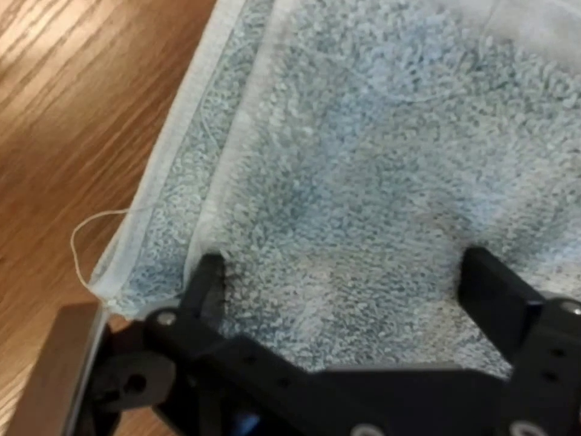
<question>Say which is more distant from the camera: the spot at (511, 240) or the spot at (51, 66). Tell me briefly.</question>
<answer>The spot at (511, 240) is deeper.</answer>
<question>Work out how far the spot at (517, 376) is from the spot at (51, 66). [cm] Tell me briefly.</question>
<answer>The distance is about 14.9 cm.</answer>
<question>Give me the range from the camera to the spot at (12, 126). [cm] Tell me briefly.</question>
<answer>Approximately 14.0 cm.</answer>
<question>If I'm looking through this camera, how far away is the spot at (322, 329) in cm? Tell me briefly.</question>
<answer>16.1 cm from the camera.</answer>
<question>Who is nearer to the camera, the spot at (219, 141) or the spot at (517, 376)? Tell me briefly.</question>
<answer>Closer: the spot at (517, 376)</answer>
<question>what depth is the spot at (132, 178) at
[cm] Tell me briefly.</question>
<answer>The depth is 14.9 cm.</answer>
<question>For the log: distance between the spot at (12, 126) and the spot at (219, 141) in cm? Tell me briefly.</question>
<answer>roughly 6.8 cm</answer>
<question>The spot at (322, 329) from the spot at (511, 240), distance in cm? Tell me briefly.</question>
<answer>7.2 cm</answer>
